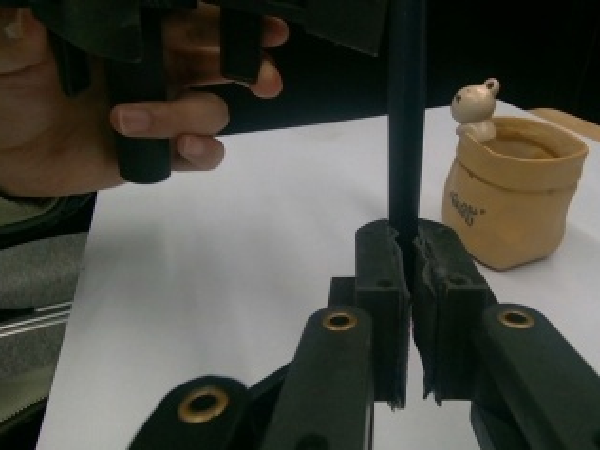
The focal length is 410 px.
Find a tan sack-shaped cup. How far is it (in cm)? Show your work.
Position in the image: (515, 171)
Edges: (448, 175), (567, 209)
Span in pixels = sqrt((567 - 448)**2 + (209 - 175)**2) = 124 px
Real span ~ 7.4 cm
Depth = focal length * real span / span in pixels = 410 * 7.4 / 124 = 24.5 cm
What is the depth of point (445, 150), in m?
0.433
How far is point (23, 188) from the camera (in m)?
0.200
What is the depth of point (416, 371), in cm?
19.9
